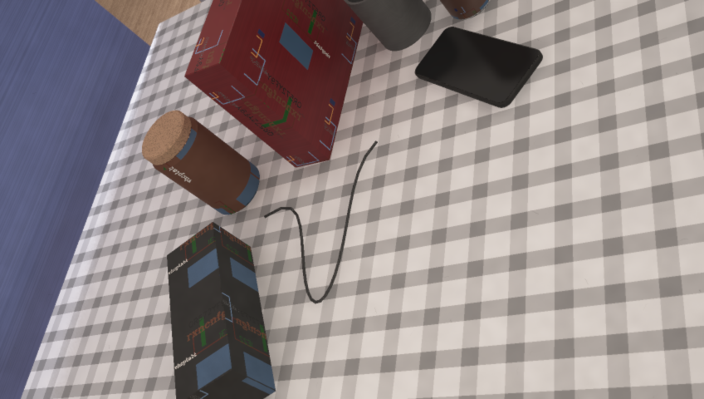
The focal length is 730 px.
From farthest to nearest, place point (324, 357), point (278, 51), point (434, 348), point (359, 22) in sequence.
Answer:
point (359, 22) > point (278, 51) > point (324, 357) > point (434, 348)

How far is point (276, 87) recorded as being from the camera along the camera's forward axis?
78.5 centimetres

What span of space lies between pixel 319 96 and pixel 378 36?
0.101m

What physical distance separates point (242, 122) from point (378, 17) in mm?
193

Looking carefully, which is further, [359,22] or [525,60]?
[359,22]

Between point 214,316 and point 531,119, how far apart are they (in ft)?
1.188

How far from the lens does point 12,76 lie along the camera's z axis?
1.150 m

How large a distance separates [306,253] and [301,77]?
0.197 meters

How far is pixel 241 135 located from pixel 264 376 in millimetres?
374

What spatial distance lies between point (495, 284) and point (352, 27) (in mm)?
426

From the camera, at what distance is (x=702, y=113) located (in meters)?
0.593

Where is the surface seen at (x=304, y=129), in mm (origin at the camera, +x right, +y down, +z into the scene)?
(-53, -78, 814)

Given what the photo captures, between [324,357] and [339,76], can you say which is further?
[339,76]

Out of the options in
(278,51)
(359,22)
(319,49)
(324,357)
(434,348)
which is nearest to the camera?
(434,348)

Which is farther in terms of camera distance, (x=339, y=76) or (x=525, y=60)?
(x=339, y=76)

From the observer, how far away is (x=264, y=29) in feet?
2.571

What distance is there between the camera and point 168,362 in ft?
2.740

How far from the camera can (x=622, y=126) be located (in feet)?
2.075

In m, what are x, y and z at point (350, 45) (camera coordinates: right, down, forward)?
(-0.002, -0.191, 0.910)

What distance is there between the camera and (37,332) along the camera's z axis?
110.0 centimetres

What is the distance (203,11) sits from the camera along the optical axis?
1238 millimetres

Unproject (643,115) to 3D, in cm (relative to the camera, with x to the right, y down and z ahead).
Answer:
(24.9, -7.2, 62.5)

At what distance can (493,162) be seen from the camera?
69.8cm
